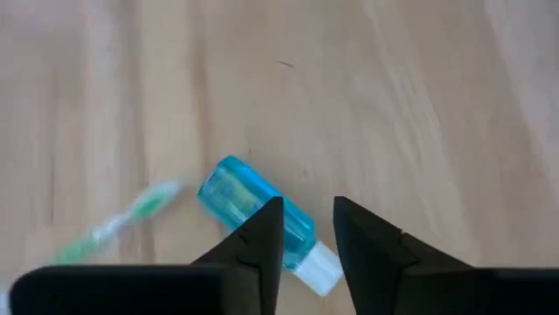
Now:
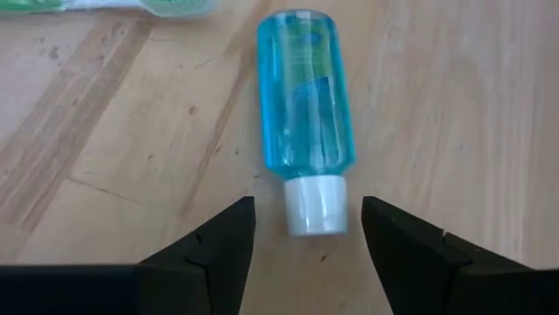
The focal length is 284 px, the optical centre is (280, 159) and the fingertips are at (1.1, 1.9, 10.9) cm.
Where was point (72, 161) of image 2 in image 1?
out of view
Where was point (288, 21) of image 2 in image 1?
[213, 184]
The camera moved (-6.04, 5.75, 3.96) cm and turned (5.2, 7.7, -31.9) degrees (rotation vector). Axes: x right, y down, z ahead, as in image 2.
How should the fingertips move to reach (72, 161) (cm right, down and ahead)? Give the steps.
Same point in image 1: out of view, so can't triangulate
Estimated depth ≈ 10.8 cm
Right of the camera = (x - centre x) * depth / focal length = (72 - 280) * 10.8 / 284 = -7.9 cm
Down from the camera = (y - centre y) * depth / focal length = (161 - 159) * 10.8 / 284 = 0.1 cm
From the fingertips = (right, down, depth) - fingertips = (-7.9, 0.1, 10.8) - (1.1, 1.9, 10.9) = (-9.0, -1.8, -0.1) cm
Between the fingers? no
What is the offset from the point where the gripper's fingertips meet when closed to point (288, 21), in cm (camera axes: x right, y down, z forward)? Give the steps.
Same point in image 1: (213, 184)
Lens distortion: small
Without the rotation = (213, 184) rotated by (-5.2, -7.7, 31.9) degrees = (162, 158)
Disparity in y = 158 - 21 = 137 px
Pixels from centre = 158 - 159 = -1 px
Depth = (focal length * move down - pixels from centre * move ahead) / disparity = (284 * 5.75 - (-1) * 3.96) / 137 = (1633 - (-3.96)) / 137 = 1636.96 / 137 = 11.9 cm
Right of the camera = (x - centre x) * depth / focal length = (288 - 280) * 11.9 / 284 = 0.3 cm
Down from the camera = (y - centre y) * depth / focal length = (21 - 159) * 11.9 / 284 = -5.8 cm
From the fingertips = (right, down, depth) - fingertips = (0.3, -5.8, 11.9) - (1.1, 1.9, 10.9) = (-0.8, -7.7, 1.0) cm
Between the fingers? no
